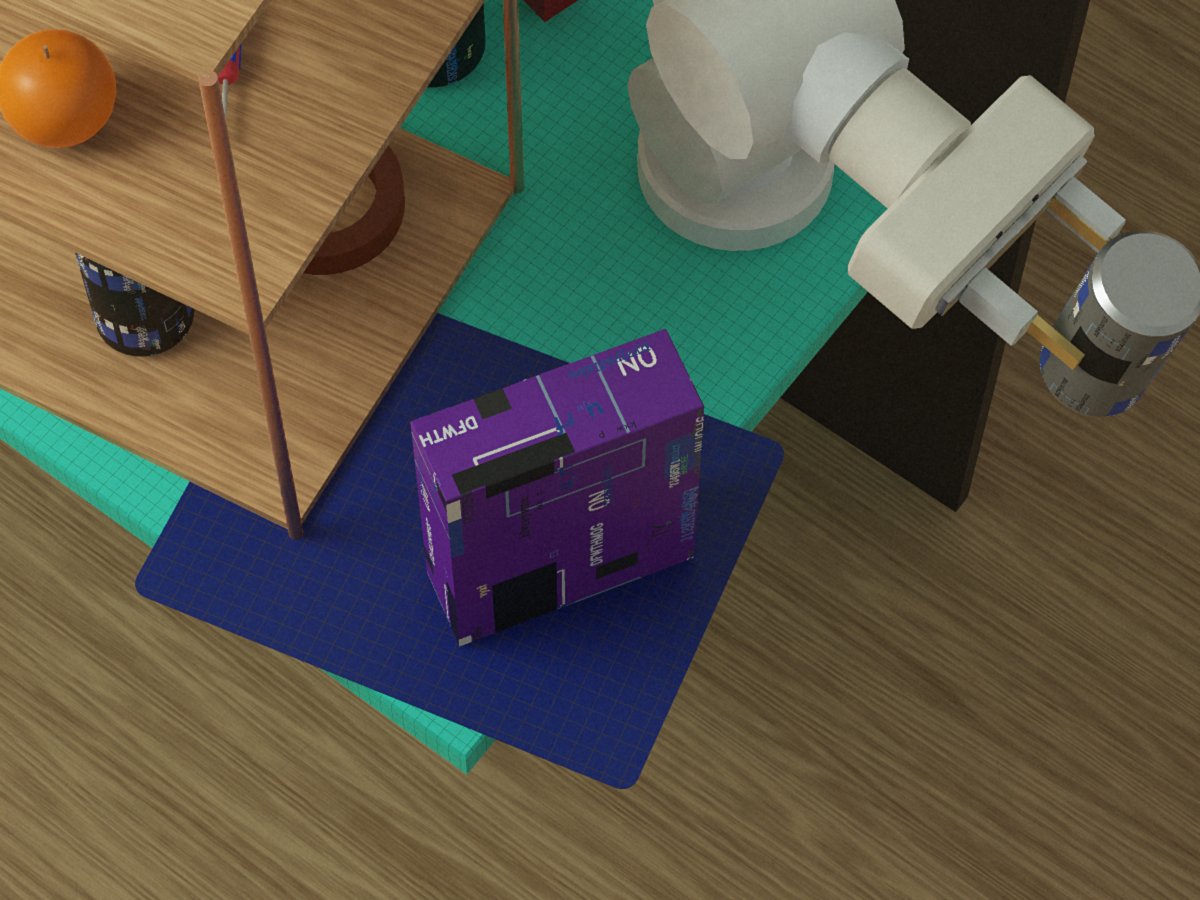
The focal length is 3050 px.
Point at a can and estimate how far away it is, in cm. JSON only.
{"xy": [1124, 322], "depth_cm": 169.9}
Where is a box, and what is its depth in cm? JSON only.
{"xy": [560, 485], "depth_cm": 182.2}
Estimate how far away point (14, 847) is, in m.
2.668
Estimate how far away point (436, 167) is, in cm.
212.3
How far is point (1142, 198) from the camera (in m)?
2.981
